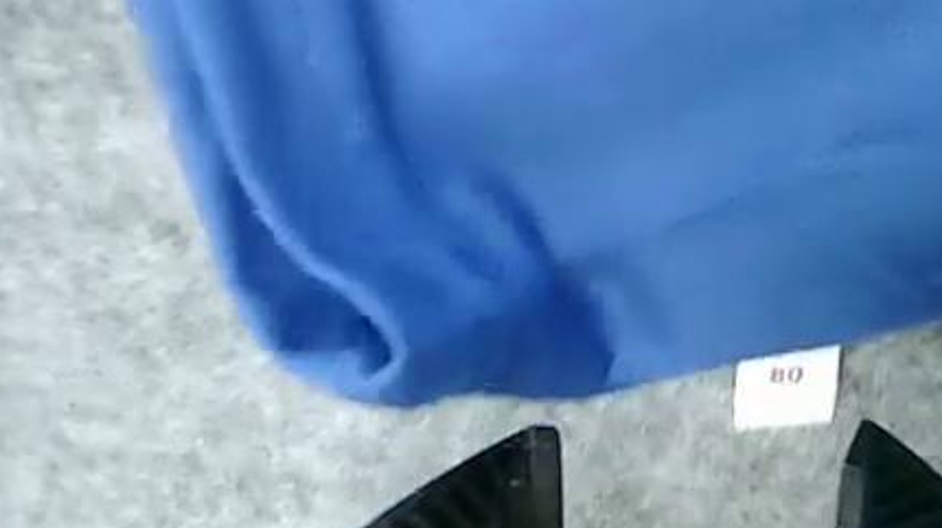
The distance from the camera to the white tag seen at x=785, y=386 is 14.8 centimetres.
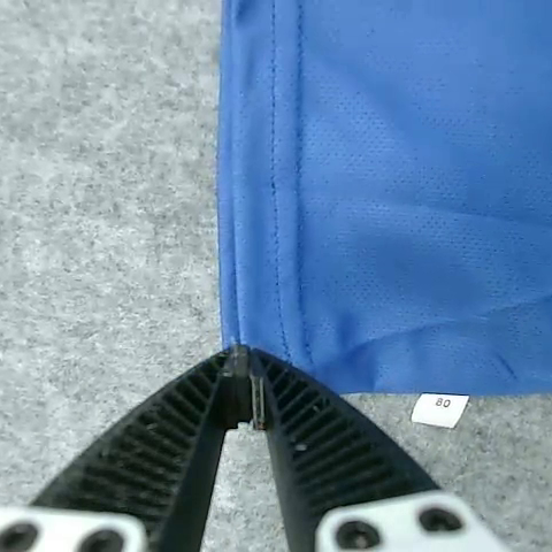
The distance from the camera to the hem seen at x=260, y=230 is 14.3 centimetres.
